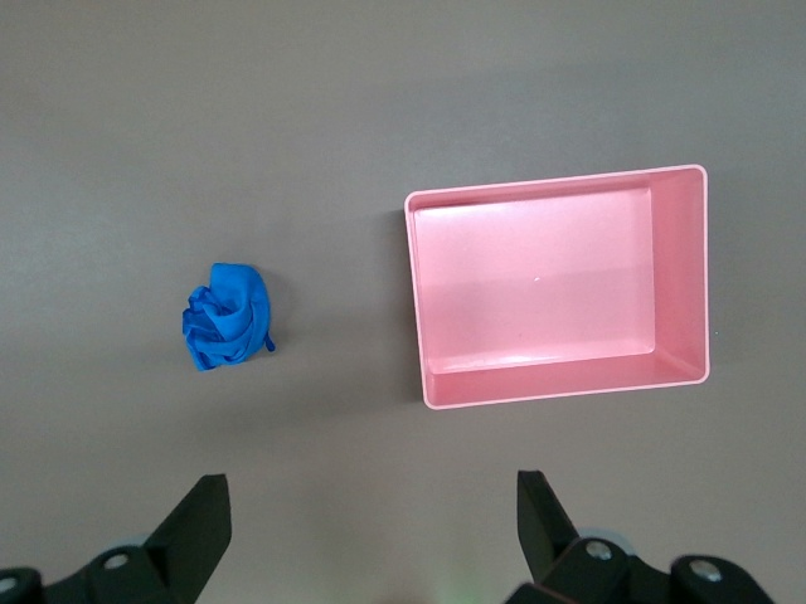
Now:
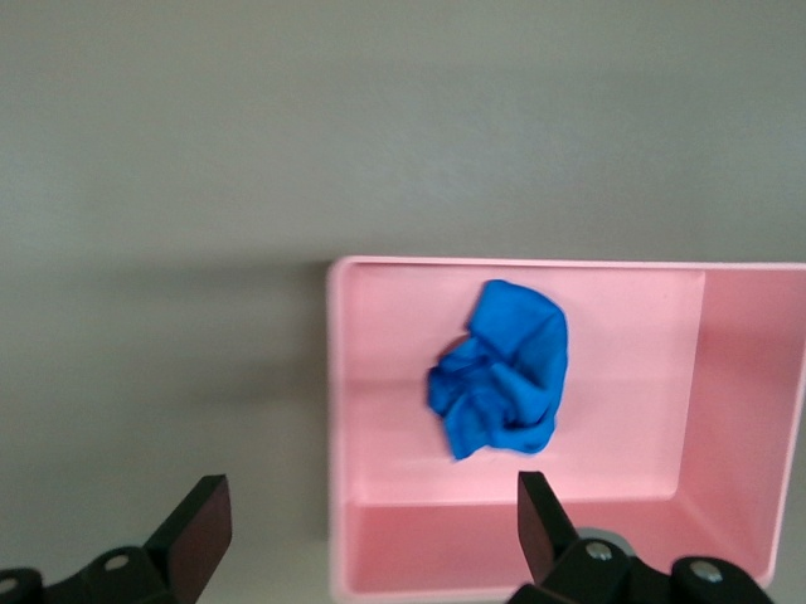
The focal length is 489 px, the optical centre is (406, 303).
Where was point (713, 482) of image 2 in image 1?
[674, 330]
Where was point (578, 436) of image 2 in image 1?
[578, 312]
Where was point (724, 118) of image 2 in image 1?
[647, 85]
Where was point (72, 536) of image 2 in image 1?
[250, 410]
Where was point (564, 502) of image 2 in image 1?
[574, 362]
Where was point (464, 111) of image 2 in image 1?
[473, 104]
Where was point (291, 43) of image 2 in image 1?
[363, 78]
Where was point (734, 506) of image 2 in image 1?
[686, 340]
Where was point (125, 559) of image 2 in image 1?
on the gripper
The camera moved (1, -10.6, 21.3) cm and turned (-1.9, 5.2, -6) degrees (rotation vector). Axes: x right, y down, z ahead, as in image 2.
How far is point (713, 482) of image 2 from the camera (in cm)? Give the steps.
Match in image 1: (674, 330)
Lens distortion: small
With the camera's turn undone = (674, 330) rotated by (1.9, -5.2, 6) degrees = (615, 337)
Parallax in y = 337 - 482 = -145 px
Pixels from centre = 337 - 303 = 34 px
Depth = (focal length * move down - pixels from centre * move ahead) / parallax = (489 * (-10.6) - 34 * 21.3) / (-145) = (-5183.4 - 724.2) / (-145) = -5907.6 / (-145) = 40.7 cm
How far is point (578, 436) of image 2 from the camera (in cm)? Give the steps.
Match in image 1: (578, 312)
Lens distortion: small
With the camera's turn undone = (578, 312) rotated by (1.9, -5.2, 6) degrees = (529, 311)
Parallax in y = 311 - 436 = -125 px
Pixels from centre = 311 - 303 = 8 px
Depth = (focal length * move down - pixels from centre * move ahead) / parallax = (489 * (-10.6) - 8 * 21.3) / (-125) = (-5183.4 - 170.4) / (-125) = -5353.8 / (-125) = 42.8 cm
